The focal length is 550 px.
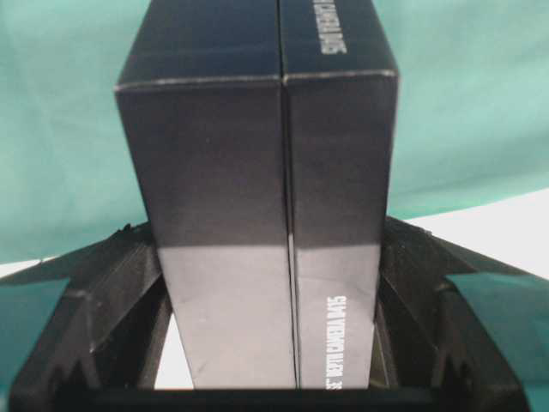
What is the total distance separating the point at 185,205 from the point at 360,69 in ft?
0.158

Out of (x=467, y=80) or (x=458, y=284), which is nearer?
(x=458, y=284)

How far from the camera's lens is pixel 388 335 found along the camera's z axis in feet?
0.444

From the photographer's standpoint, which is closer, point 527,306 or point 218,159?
point 527,306

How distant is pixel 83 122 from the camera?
1.403 feet

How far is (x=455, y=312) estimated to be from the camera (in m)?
0.092

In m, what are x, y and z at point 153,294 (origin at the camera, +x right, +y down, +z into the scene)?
(-0.029, 0.024, 0.143)

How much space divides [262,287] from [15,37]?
336 millimetres

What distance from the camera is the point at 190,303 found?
0.465 feet

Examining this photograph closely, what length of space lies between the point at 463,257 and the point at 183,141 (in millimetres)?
63

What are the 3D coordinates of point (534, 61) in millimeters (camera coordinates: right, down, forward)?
(215, -112, 434)

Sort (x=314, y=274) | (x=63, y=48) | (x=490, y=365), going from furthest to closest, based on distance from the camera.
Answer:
(x=63, y=48) → (x=314, y=274) → (x=490, y=365)

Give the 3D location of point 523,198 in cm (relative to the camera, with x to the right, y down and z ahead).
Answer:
(24.3, -0.3, 51.3)

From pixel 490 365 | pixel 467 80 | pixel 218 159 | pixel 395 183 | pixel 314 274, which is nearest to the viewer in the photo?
pixel 490 365

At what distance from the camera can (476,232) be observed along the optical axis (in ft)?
1.746

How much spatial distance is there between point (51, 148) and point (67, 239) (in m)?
0.090

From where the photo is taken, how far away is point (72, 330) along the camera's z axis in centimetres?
9.5

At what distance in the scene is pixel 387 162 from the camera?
11.3 cm

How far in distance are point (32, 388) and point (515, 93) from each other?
0.451m

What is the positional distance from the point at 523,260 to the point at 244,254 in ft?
1.653

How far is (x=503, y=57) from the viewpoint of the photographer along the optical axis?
42.9cm

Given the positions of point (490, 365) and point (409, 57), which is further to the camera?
point (409, 57)

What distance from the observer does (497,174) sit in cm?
48.9
